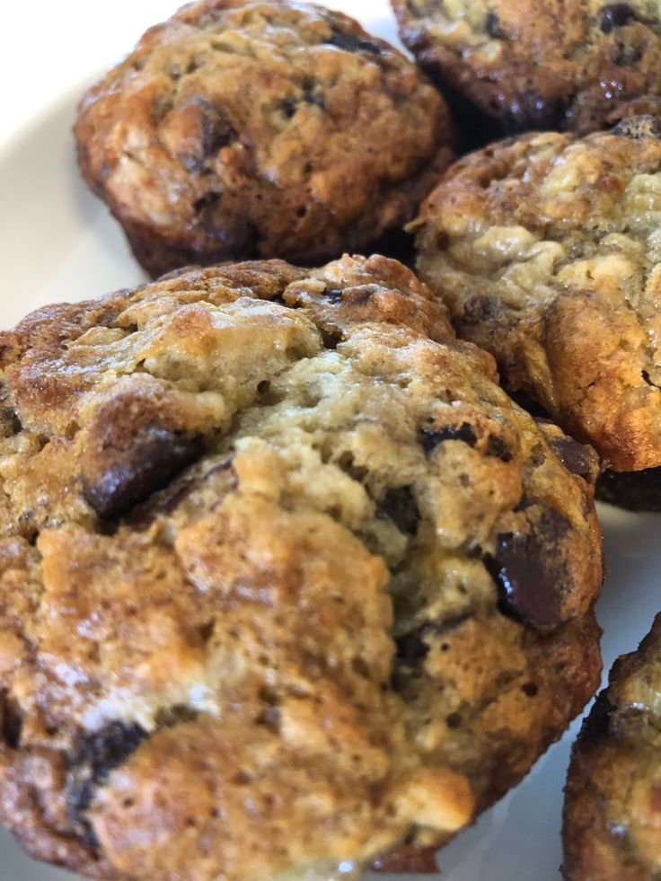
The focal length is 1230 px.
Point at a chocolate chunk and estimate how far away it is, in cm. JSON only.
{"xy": [98, 770], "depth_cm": 13.9}
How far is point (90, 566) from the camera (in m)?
0.147
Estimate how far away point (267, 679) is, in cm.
13.9
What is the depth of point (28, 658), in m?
0.145
